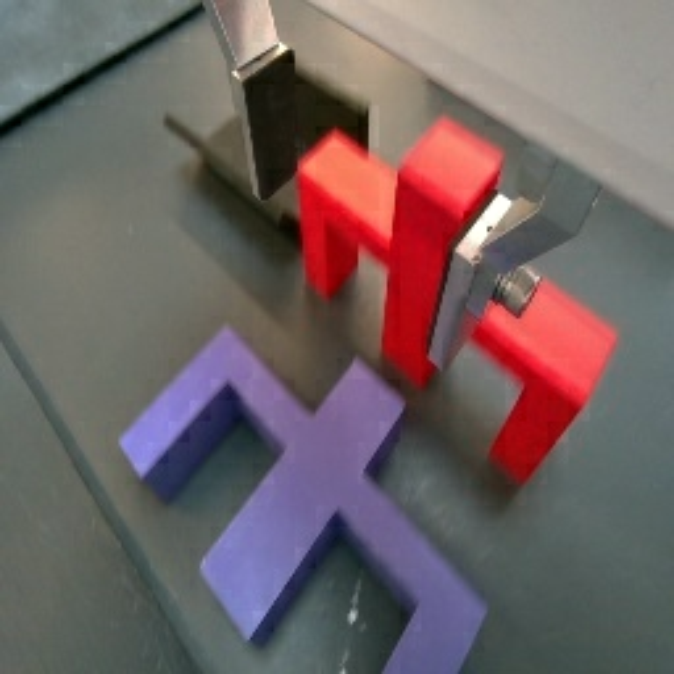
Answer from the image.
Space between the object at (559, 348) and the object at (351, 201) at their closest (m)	0.02 m
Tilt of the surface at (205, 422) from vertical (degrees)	2 degrees
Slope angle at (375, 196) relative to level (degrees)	0 degrees
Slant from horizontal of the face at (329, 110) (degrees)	89 degrees
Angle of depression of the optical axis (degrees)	55 degrees
